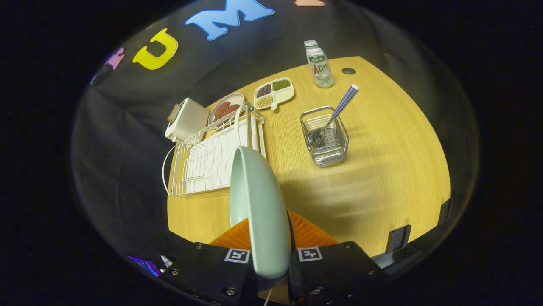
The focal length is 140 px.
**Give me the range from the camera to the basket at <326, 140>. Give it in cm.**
approx. 30.0 cm

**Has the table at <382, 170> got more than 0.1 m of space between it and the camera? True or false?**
true

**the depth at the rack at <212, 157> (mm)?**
approx. 468 mm

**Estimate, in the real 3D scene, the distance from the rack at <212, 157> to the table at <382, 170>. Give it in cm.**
approx. 51.4 cm

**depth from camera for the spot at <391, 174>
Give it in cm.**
approx. 21.6 cm

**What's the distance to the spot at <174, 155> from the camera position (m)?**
approx. 0.687 m

